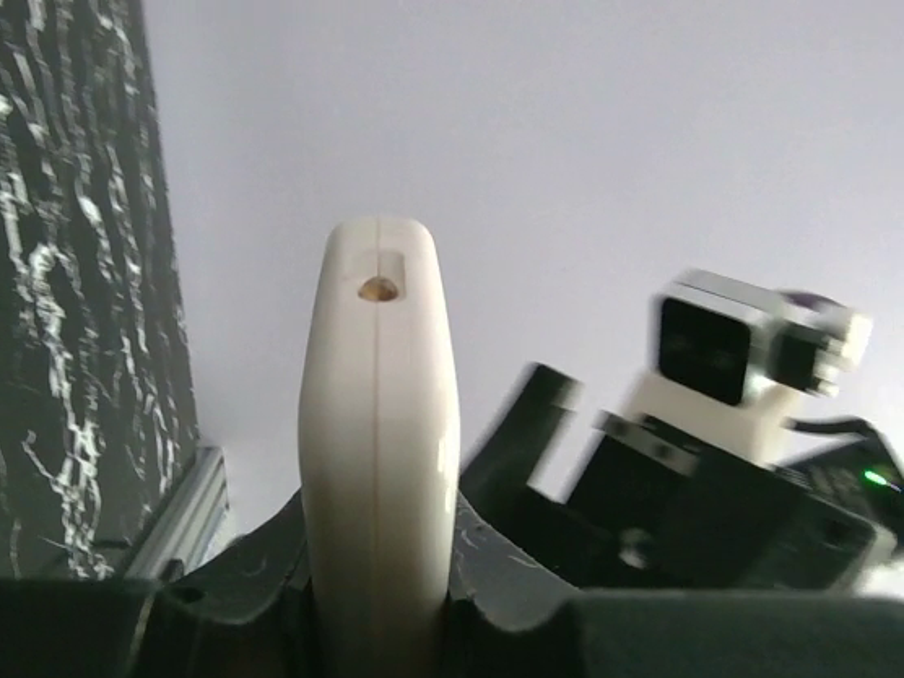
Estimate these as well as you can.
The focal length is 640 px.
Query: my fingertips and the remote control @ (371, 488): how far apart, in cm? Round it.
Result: 8cm
